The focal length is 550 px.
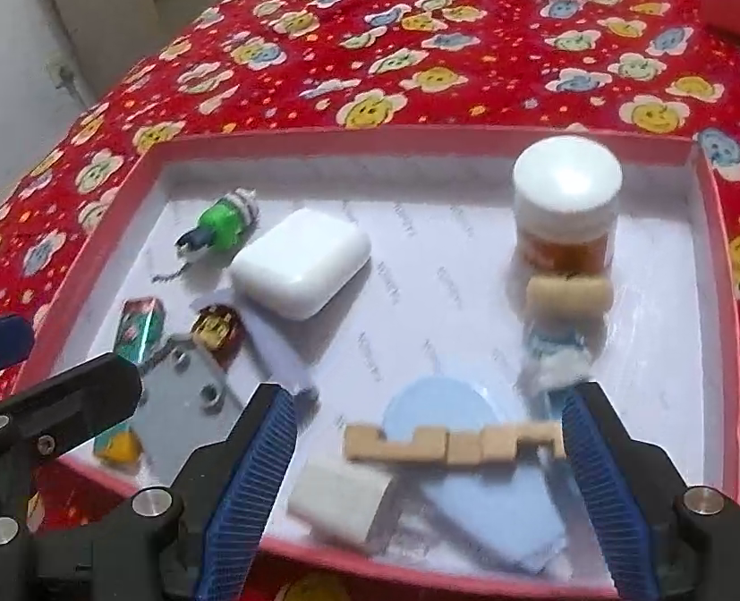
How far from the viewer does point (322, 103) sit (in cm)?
31.6

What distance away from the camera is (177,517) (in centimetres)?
7.9

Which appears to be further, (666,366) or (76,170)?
(76,170)

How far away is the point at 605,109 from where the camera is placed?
10.32 inches

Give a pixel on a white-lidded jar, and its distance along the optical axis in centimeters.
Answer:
[566,209], 17.6 centimeters

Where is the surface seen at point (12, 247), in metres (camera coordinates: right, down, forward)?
(-0.257, -0.031, 0.334)

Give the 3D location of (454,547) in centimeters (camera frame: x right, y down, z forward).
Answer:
(2.6, 8.3, 16.9)

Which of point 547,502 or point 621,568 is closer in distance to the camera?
point 621,568

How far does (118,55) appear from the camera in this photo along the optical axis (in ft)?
4.342

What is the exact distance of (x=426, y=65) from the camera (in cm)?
33.1

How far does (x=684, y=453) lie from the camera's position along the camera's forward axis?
6.40 inches

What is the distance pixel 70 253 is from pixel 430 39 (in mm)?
287

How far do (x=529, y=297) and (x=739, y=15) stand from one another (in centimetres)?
30.9

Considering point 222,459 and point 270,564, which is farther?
point 270,564

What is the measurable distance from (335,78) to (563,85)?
15.5cm

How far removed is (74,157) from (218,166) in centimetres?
16.8

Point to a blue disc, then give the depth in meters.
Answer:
[440,408], 0.182 meters

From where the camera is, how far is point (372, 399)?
0.675 feet

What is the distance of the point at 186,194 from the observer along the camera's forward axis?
0.302 meters
